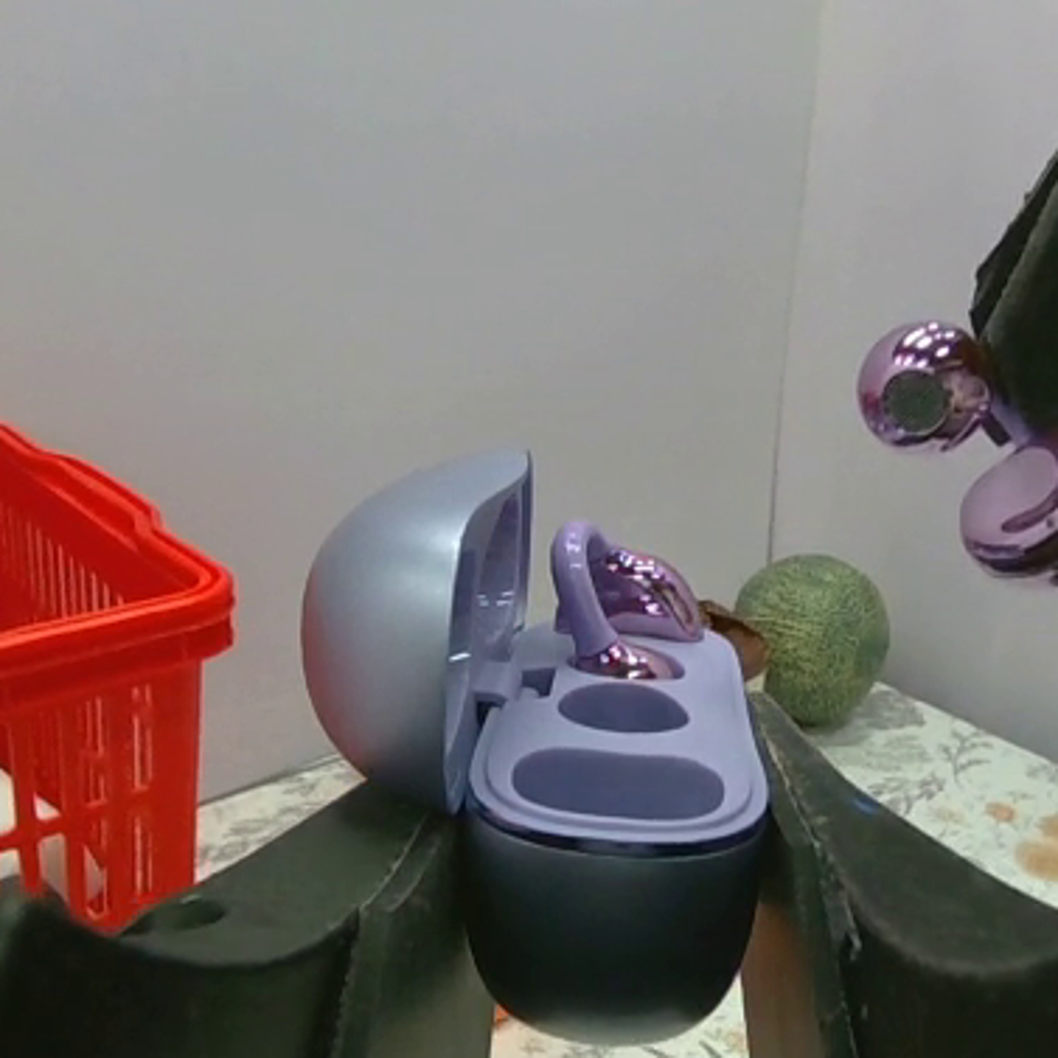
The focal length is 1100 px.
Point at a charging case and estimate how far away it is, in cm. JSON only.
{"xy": [576, 764], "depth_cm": 10.0}
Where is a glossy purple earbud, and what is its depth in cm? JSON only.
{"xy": [607, 587], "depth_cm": 13.2}
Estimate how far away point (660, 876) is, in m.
0.09
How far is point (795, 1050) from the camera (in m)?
0.09
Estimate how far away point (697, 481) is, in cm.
93.5
